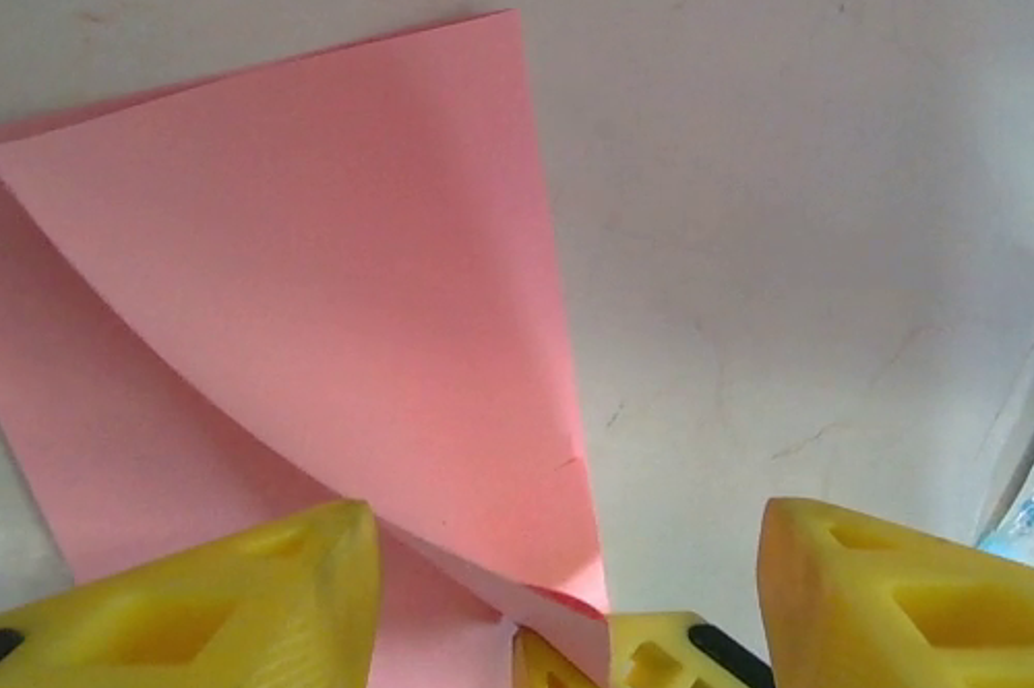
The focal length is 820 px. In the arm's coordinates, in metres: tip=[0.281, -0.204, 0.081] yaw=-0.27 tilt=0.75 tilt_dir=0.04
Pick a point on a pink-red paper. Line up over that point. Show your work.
Pink-red paper: at (238, 296)
Spot straight below the gripper: (316, 374)
Gap right in the picture ≈ -0.012 m
Gap up in the picture ≈ 0.016 m
Picture right, in the arm's axes = (cos(yaw), sin(yaw)) = (cos(-0.27), sin(-0.27)) = (0.964, -0.267)
Picture up, in the arm's axes = (-sin(yaw), cos(yaw)) = (0.267, 0.964)
Move = gap right * picture right + gap up * picture up = -0.012 * (0.964, -0.267) + 0.016 * (0.267, 0.964) = (-0.007, 0.019) m
Goal = tip + move = (0.281, -0.204) + (-0.007, 0.019) = (0.274, -0.185) m
Length of the move = sqrt((-0.007)^2 + 0.019^2) = 0.02025 m
Already lined up (within 0.02 m)? 0.02025 >= 0.02, so no
